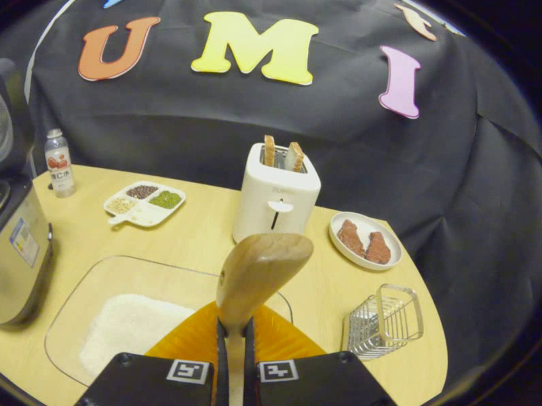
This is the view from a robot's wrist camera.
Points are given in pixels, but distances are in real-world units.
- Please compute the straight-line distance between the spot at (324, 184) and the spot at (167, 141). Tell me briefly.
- That's roughly 52.3 cm.
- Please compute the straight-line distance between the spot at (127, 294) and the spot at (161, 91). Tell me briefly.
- That's roughly 62.2 cm.
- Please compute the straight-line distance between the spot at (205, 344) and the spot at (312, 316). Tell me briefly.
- That's roughly 25.9 cm.
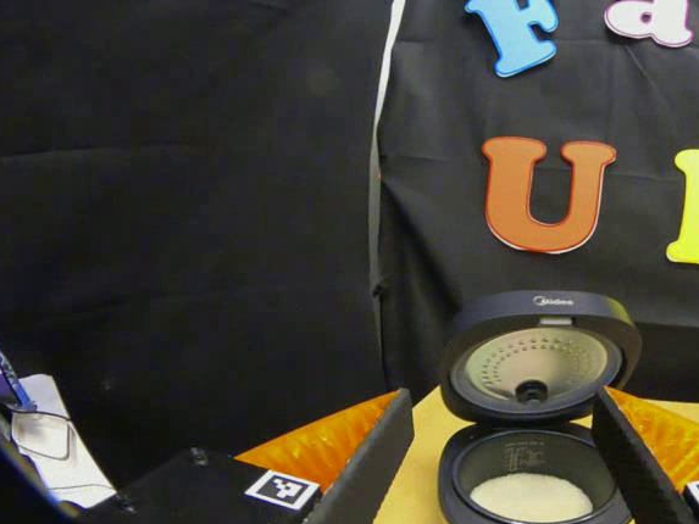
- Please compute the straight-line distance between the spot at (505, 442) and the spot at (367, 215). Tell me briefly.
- That's roughly 71.5 cm.
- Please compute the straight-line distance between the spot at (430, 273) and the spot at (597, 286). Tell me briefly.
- That's roughly 41.4 cm.
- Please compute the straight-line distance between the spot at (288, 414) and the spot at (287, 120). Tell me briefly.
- That's roughly 77.7 cm.
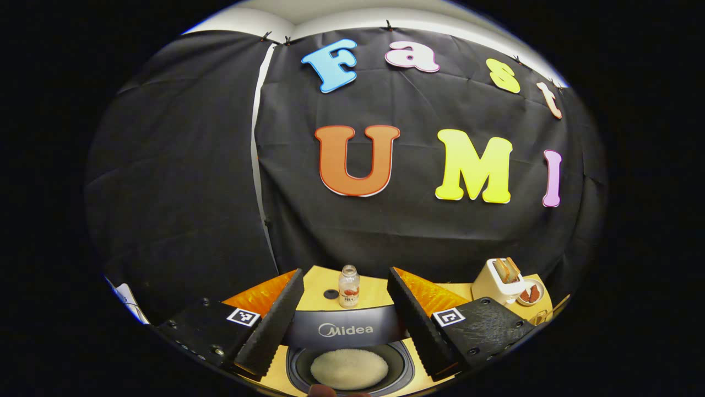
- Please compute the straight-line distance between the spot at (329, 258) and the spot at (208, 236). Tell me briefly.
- That's roughly 51.9 cm.
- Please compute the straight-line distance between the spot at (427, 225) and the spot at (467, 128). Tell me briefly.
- That's roughly 43.6 cm.
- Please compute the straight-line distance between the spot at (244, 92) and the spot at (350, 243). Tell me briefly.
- That's roughly 86.2 cm.
